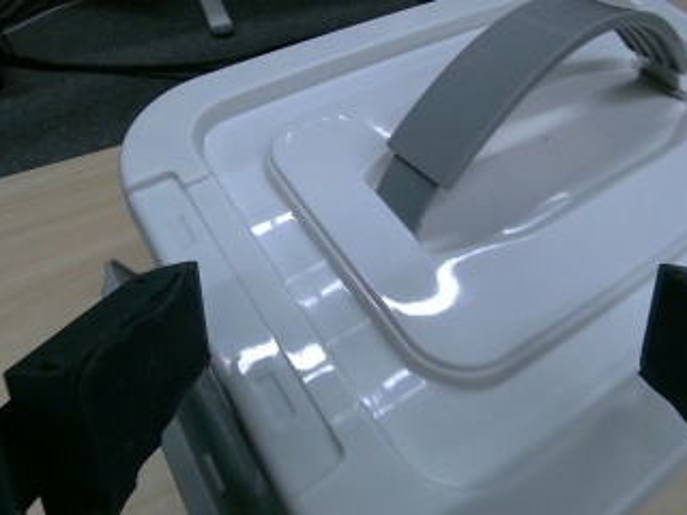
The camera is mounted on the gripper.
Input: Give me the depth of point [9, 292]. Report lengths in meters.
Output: 0.267 m
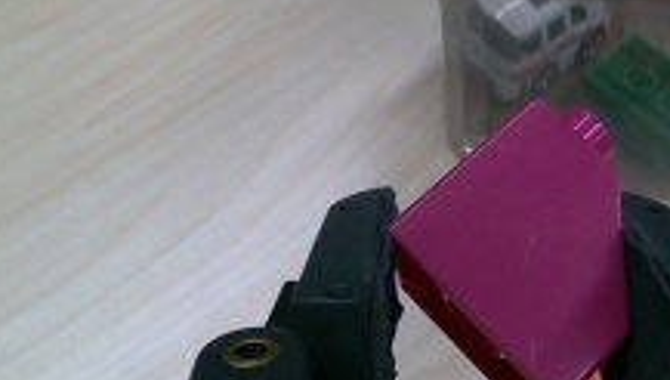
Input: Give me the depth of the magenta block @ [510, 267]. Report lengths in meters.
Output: 0.088 m
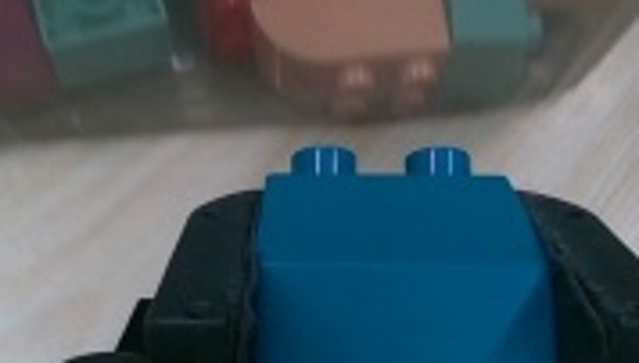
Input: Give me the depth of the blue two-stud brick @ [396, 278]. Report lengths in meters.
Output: 0.088 m
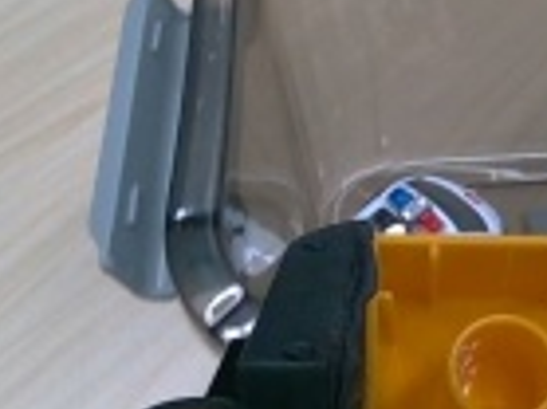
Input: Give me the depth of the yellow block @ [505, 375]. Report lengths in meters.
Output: 0.099 m
